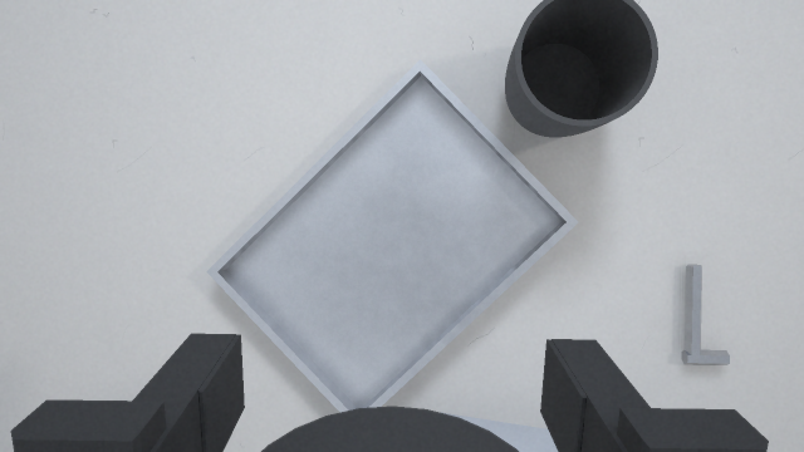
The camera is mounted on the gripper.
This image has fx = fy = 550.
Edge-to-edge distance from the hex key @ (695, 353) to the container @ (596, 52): 8 cm
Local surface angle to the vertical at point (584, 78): 90 deg
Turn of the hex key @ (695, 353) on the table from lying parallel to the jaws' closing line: 89 deg
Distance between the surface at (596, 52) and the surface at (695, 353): 16 cm
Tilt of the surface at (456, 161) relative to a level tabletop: 0 deg
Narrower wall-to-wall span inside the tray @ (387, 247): 10 cm
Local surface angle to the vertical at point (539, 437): 0 deg
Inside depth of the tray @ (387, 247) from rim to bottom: 1 cm
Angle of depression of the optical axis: 85 deg
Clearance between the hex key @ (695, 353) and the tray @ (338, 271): 6 cm
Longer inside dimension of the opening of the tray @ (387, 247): 14 cm
